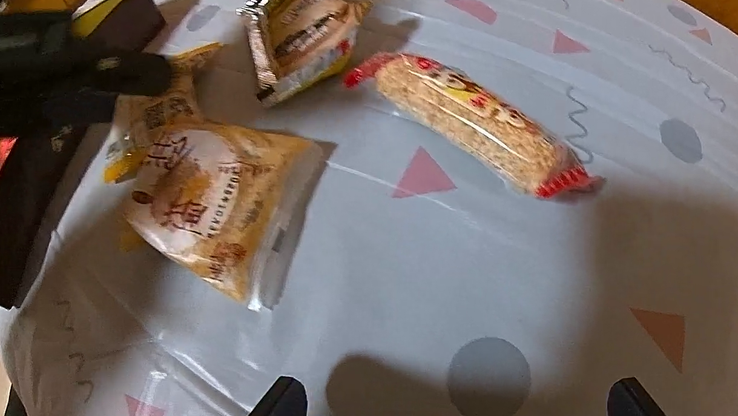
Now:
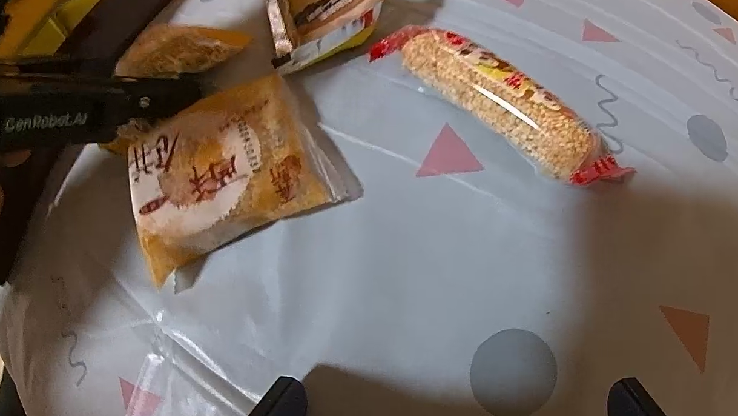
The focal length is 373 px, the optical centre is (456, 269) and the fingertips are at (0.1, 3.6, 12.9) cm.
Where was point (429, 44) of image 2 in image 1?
[400, 70]
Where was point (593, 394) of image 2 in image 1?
[569, 397]
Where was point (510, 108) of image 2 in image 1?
[477, 127]
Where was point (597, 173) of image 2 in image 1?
[564, 184]
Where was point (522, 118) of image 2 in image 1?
[489, 137]
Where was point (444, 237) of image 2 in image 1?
[419, 254]
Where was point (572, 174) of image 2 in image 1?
[538, 188]
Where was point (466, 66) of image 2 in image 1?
[434, 89]
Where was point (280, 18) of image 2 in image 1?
[262, 50]
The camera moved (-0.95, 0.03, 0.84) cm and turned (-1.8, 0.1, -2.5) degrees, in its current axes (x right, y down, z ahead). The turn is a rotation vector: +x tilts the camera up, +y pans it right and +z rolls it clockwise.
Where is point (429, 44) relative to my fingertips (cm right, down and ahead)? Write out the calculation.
Same point in image 1: (400, 70)
Lens distortion: too large to triangulate
Estimated depth ≈ 13.1 cm
Right of the camera ≈ -1.1 cm
Down from the camera ≈ -9.1 cm
Offset = (right, down, depth) − fingertips = (-1.1, -9.1, 13.1) − (0.1, 3.6, 12.9) = (-1.2, -12.7, 0.2) cm
If I closed now, would that point be between the fingertips? no
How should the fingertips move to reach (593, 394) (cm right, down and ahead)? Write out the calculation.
Same point in image 1: (569, 397)
Lens distortion: too large to triangulate
Estimated depth ≈ 12.1 cm
Right of the camera ≈ 4.9 cm
Down from the camera ≈ 4.4 cm
Offset = (right, down, depth) − fingertips = (4.9, 4.4, 12.1) − (0.1, 3.6, 12.9) = (4.8, 0.8, -0.8) cm
If I closed now, would that point be between the fingertips? maybe
